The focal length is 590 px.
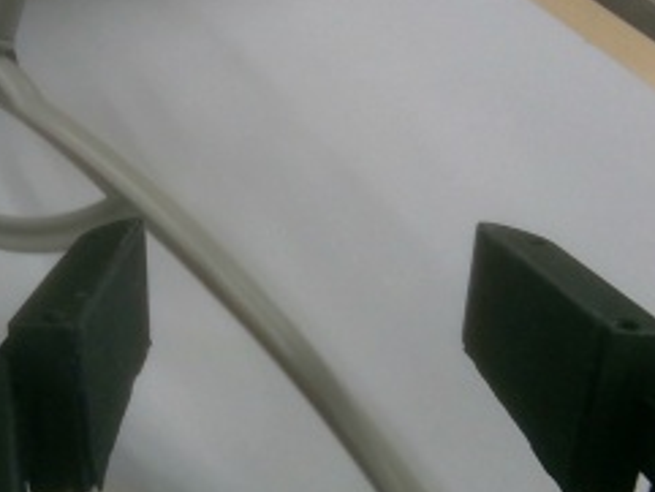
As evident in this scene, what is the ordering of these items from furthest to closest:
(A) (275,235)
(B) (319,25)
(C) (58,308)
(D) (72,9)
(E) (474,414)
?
(B) (319,25) > (D) (72,9) > (A) (275,235) > (E) (474,414) > (C) (58,308)

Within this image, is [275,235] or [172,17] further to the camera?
[172,17]

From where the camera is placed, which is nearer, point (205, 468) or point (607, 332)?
point (607, 332)

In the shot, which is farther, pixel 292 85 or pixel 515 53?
pixel 515 53

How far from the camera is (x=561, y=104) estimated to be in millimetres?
364

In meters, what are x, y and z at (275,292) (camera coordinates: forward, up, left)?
(0.242, -0.019, 0.022)

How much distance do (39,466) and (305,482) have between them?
5.83 inches

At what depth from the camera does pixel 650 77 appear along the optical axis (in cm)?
43.4

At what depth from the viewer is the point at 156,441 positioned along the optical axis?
19.8 cm

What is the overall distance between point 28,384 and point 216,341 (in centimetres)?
15.8

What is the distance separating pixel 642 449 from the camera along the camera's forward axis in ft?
0.259

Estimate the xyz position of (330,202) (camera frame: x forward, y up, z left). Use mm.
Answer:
(277, 20, 0)

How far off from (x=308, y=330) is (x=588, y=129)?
0.221 meters

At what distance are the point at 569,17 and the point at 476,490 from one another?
0.370 m

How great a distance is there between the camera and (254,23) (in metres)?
0.339

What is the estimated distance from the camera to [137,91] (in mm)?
286

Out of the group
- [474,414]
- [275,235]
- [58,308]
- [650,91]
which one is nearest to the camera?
[58,308]

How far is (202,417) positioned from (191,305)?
0.044 meters

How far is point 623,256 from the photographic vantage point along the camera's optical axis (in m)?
0.304

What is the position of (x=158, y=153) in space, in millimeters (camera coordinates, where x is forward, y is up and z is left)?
(268, 43, 79)

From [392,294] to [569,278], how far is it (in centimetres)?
17.1

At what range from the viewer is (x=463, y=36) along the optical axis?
38.0 centimetres

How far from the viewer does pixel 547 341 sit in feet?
0.283
